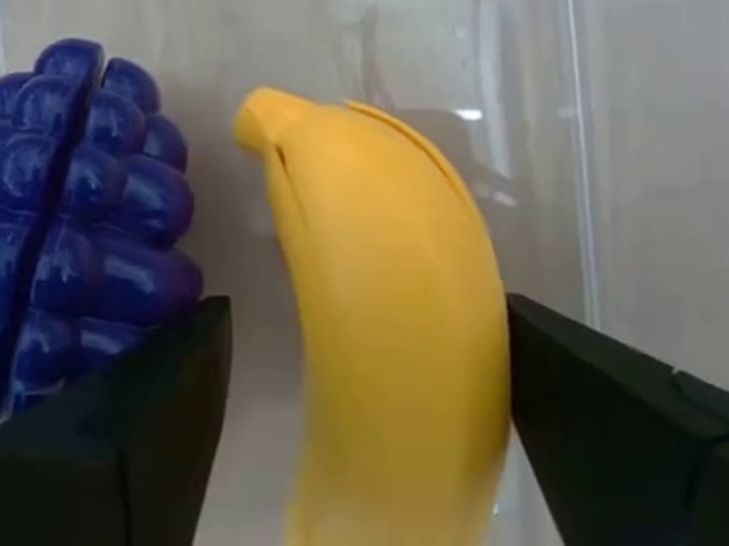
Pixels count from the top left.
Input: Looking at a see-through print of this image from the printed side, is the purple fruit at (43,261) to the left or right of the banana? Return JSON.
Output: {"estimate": "left"}
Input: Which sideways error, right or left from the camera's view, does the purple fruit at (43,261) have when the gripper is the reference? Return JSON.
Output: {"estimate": "left"}
